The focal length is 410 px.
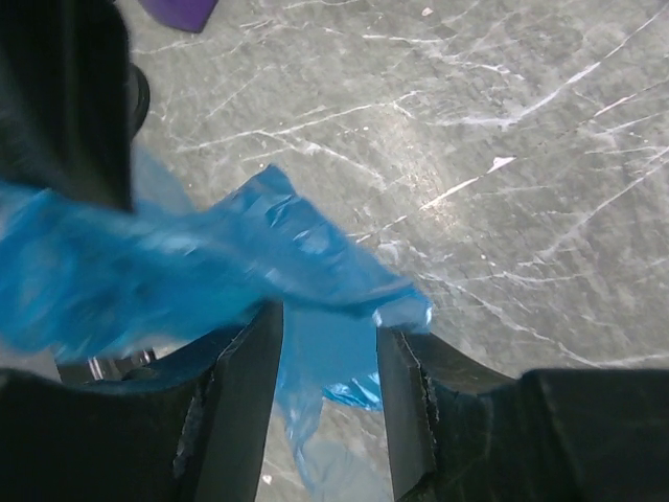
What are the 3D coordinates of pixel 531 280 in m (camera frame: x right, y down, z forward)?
(0.171, 0.029, 0.370)

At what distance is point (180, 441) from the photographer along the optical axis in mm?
60

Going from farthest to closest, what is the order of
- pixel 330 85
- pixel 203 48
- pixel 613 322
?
pixel 203 48
pixel 330 85
pixel 613 322

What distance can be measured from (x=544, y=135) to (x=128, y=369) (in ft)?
1.65

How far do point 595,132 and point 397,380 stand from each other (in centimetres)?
38.1

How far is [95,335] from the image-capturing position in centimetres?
8.6

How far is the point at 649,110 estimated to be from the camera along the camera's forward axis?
36.0 centimetres

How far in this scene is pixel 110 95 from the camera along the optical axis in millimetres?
108

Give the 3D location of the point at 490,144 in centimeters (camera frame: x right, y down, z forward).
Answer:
(14.2, -9.9, 39.1)

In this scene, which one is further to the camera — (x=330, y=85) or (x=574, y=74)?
(x=330, y=85)

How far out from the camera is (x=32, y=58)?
0.09 m

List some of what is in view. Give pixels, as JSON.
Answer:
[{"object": "film", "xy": [209, 261]}]

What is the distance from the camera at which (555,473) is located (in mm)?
30

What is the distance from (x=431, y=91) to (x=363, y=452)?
359mm

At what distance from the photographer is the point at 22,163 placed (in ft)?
0.25

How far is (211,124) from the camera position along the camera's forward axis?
18.49 inches

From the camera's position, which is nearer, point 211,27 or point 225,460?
point 225,460
